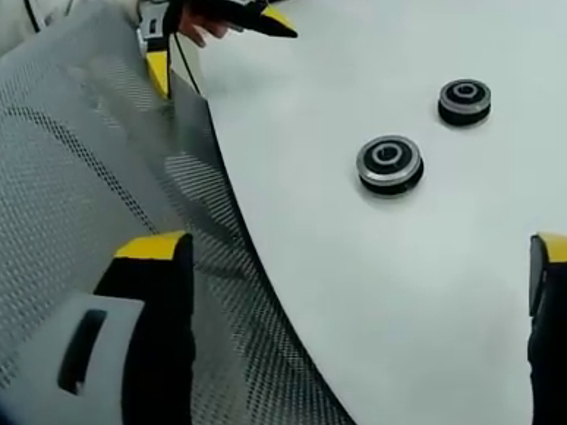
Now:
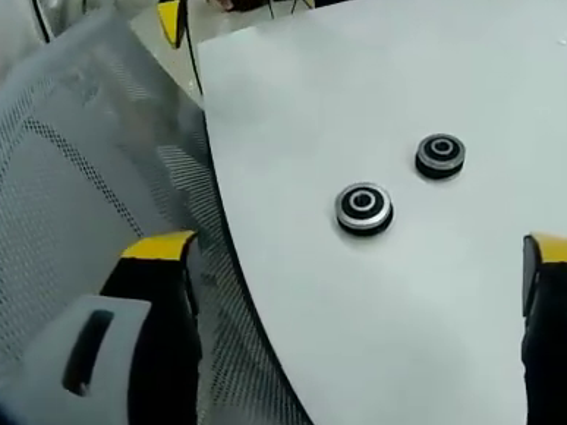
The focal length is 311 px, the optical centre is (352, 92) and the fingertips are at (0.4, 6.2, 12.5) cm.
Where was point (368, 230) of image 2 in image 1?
[395, 186]
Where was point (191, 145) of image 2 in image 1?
[195, 138]
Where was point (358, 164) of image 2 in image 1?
[376, 121]
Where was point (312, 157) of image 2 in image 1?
[326, 120]
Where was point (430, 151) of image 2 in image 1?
[452, 96]
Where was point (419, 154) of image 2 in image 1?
[442, 100]
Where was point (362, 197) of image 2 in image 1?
[387, 150]
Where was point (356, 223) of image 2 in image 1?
[381, 179]
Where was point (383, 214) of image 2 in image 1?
[411, 167]
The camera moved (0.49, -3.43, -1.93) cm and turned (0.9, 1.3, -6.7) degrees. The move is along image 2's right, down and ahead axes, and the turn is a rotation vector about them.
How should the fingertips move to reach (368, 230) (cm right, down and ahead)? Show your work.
In image 1: (395, 186)
Lens distortion: too large to triangulate
Estimated depth ≈ 20.4 cm
Right of the camera ≈ 1.1 cm
Down from the camera ≈ 9.7 cm
From the fingertips = (right, down, depth) − fingertips = (1.1, 9.7, 20.4) − (0.4, 6.2, 12.5) = (0.7, 3.5, 7.9) cm
Between the fingers? no
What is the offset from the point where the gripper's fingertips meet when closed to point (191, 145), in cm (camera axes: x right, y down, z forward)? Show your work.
In image 1: (195, 138)
Lens distortion: too large to triangulate
Estimated depth ≈ 30.7 cm
Right of the camera ≈ -17.9 cm
Down from the camera ≈ 5.9 cm
From the fingertips = (right, down, depth) − fingertips = (-17.9, 5.9, 30.7) − (0.4, 6.2, 12.5) = (-18.3, -0.3, 18.2) cm
Between the fingers? no
